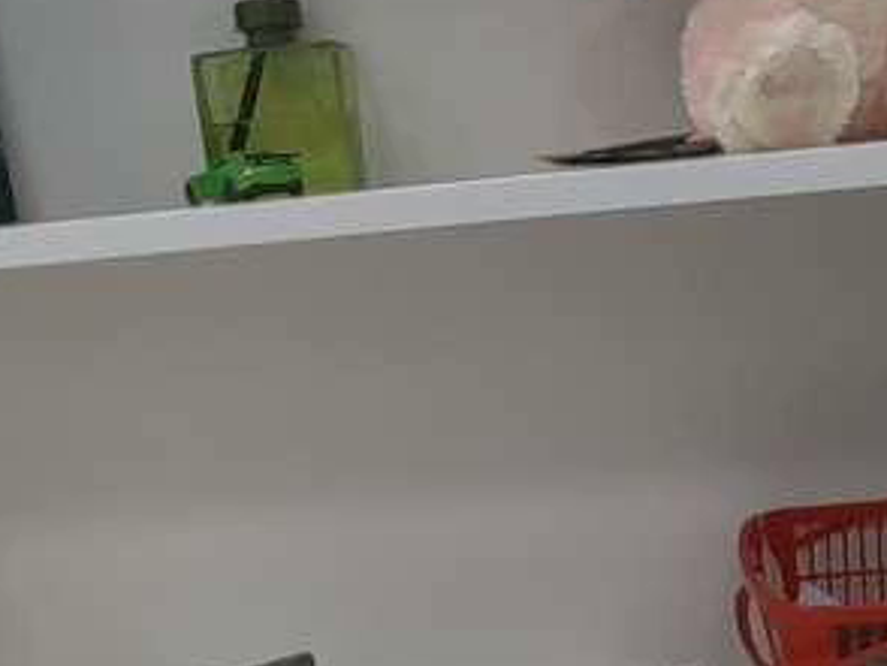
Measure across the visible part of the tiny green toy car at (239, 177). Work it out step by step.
Physical span ~ 5.0 cm
Edges: (189, 183), (300, 171)
Span in the image = sqrt((300 - 189)**2 + (183 - 171)**2) = 112 px
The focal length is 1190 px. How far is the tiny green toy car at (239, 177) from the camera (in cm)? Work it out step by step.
Depth = focal length * physical span / span in the image = 1190 * 5.0 / 112 = 53.1 cm
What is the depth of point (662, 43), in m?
0.721
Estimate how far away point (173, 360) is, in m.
0.792
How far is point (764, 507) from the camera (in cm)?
77.9
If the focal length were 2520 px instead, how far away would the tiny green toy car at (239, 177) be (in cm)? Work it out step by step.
Depth = focal length * physical span / span in the image = 2520 * 5.0 / 112 = 112.5 cm
